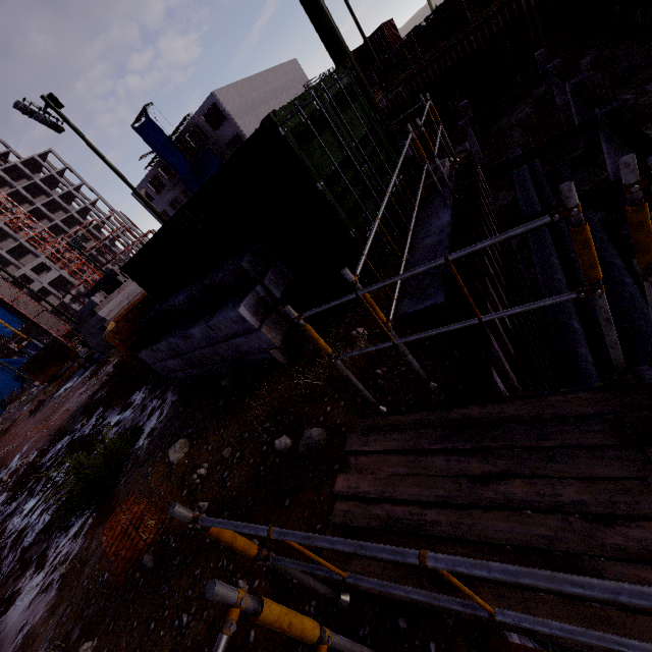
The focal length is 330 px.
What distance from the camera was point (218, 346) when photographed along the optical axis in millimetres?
5281

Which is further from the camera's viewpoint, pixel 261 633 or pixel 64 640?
pixel 64 640

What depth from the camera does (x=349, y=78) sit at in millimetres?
5066

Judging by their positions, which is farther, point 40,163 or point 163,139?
point 40,163

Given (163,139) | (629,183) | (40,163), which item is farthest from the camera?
(40,163)

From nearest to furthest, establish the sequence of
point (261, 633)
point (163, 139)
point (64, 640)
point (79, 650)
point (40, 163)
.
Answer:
point (261, 633) < point (79, 650) < point (64, 640) < point (163, 139) < point (40, 163)

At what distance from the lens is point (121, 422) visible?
8.51 metres

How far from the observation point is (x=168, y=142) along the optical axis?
138 ft

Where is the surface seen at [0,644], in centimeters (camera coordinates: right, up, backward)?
(-439, -430, -440)

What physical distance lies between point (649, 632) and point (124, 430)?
837 centimetres

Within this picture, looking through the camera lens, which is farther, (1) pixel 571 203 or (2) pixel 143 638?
(2) pixel 143 638

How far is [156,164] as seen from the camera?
156ft

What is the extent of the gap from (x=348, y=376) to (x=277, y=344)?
6.46 ft

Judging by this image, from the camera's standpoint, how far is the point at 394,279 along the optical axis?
2.03 meters

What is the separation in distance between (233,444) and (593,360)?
9.46 m

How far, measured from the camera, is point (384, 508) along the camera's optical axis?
2385 mm

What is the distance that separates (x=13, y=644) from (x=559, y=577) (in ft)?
22.0

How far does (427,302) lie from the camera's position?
389 centimetres

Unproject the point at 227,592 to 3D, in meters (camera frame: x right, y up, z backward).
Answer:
(-0.33, -0.88, -1.08)

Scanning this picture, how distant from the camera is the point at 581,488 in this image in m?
1.79

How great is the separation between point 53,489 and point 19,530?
90cm

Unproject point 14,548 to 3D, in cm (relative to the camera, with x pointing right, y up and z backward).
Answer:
(-639, -457, -670)

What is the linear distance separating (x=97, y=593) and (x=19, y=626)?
70.9 inches
